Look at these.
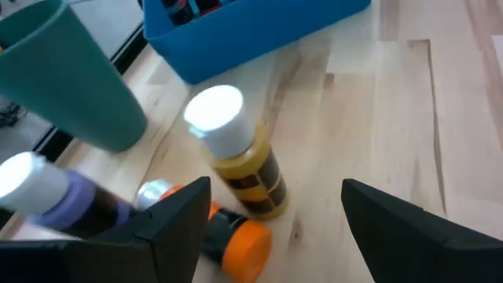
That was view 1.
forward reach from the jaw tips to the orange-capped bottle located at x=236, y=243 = 0.018 m
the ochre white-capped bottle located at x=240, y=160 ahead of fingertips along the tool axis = 0.013 m
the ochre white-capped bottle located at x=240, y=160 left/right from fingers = left: 0.017 m
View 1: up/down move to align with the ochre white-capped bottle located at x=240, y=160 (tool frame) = up: 0.007 m
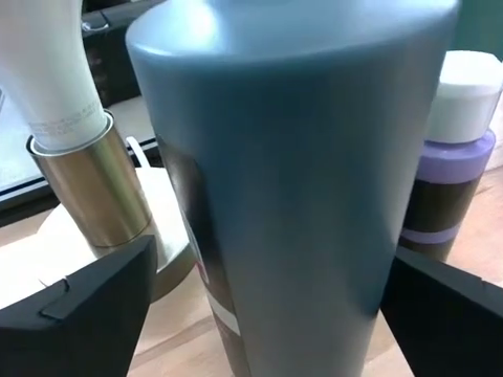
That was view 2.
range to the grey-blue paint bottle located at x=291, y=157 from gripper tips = 0.063 m
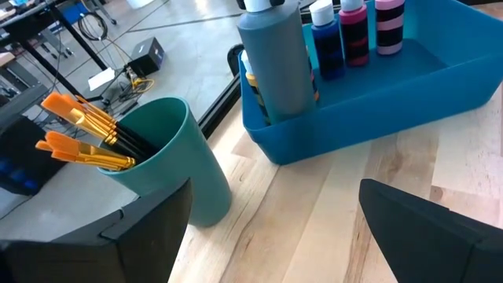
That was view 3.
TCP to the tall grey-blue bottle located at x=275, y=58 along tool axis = 0.116 m
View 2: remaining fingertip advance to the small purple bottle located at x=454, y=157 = 0.013 m
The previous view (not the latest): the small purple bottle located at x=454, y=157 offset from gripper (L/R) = right: 0.064 m
